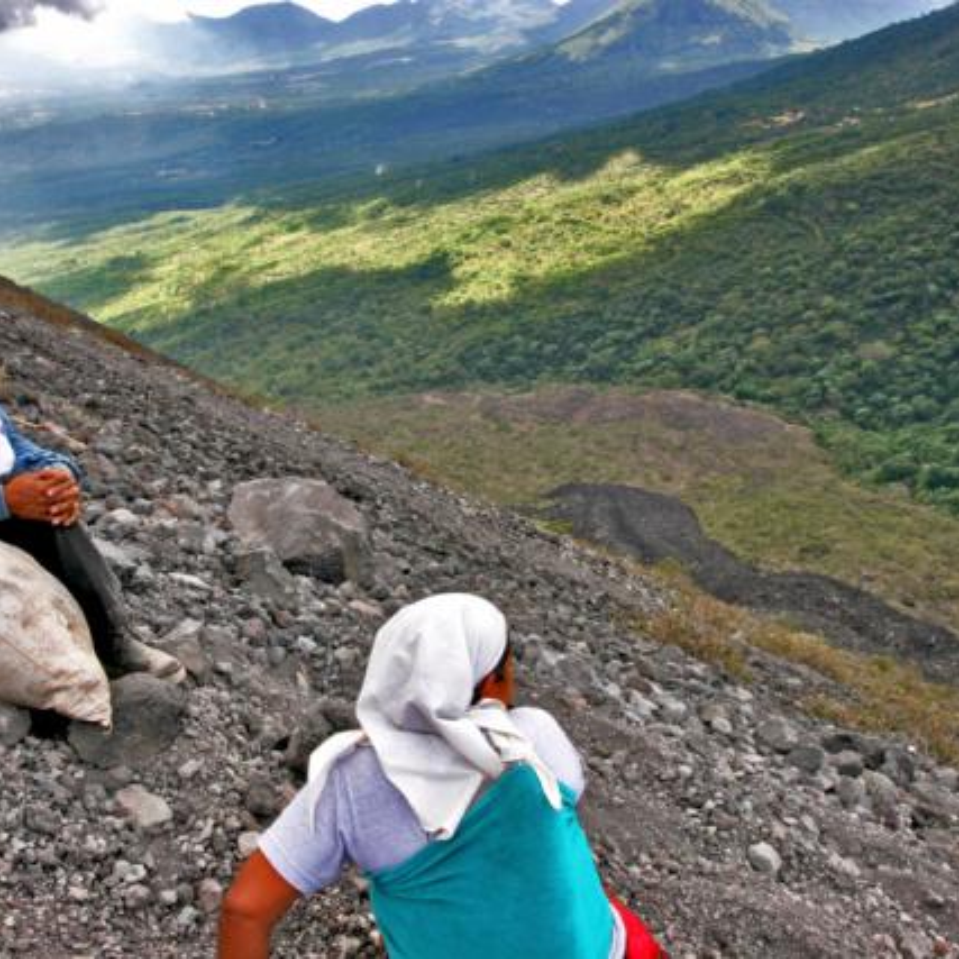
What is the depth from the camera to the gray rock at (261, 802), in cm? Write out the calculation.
Edges: (249, 782), (279, 813)
True span across the view ≈ 20.4 cm
Apparent span = √((279 − 249)² + (813 − 782)²) = 43 px
Focal length ≈ 960 px
Distance from the camera = focal length × true span ÷ apparent span = 960 × 20.4 ÷ 43 = 455.4 cm
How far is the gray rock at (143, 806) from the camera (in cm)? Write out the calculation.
Edges: (117, 806), (170, 806)
True span across the view ≈ 23.5 cm
Apparent span = 170 − 117 = 53 px
Distance from the camera = focal length × true span ÷ apparent span = 960 × 23.5 ÷ 53 = 425.7 cm
